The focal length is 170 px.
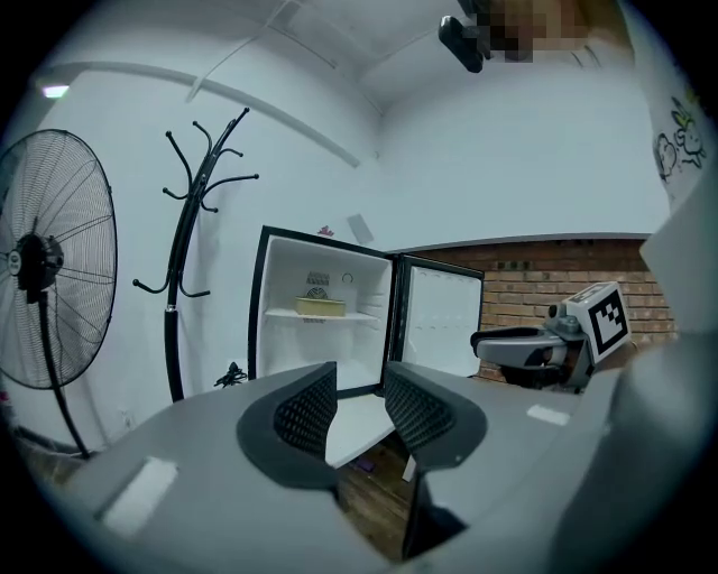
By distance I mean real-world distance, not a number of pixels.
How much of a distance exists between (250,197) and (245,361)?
788mm

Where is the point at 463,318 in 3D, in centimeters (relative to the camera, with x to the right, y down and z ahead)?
(39.5, 13.2, 58.3)

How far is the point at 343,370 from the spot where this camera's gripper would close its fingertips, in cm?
55.0

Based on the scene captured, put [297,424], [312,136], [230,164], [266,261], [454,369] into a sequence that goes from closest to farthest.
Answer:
[297,424]
[266,261]
[454,369]
[230,164]
[312,136]

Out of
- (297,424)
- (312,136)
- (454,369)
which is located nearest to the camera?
(297,424)

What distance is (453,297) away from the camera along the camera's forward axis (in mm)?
576

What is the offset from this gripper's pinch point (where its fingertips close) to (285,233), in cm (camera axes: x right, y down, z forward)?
(-20.0, -18.4, 29.3)

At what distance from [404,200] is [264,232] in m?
0.981

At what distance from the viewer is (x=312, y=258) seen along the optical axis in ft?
1.859

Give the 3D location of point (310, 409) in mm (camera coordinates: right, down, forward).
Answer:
(-28, 71, 81)

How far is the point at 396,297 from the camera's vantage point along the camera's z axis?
0.526 metres

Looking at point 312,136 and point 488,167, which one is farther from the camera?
point 312,136

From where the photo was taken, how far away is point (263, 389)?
0.232 ft

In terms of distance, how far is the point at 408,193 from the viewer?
104.0 centimetres

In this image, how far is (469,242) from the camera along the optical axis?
0.767 m

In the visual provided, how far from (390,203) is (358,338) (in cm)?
96.4

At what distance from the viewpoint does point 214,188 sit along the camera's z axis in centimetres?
59.6

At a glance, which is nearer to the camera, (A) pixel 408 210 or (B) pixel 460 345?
(B) pixel 460 345

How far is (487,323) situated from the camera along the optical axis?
0.767 meters

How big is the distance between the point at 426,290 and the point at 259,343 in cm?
51.6

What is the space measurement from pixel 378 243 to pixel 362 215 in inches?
9.03

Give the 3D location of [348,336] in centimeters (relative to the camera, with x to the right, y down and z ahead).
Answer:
(-5.2, 22.3, 69.9)

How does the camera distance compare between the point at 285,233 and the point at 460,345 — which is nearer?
the point at 285,233

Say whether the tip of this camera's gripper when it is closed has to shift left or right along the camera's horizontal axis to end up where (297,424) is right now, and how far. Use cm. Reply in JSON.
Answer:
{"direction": "left", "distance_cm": 4.0}

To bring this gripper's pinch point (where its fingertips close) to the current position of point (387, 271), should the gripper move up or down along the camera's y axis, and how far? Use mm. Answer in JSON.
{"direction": "up", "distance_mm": 96}

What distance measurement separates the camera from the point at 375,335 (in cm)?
57.4

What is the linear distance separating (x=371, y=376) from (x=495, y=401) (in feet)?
1.890
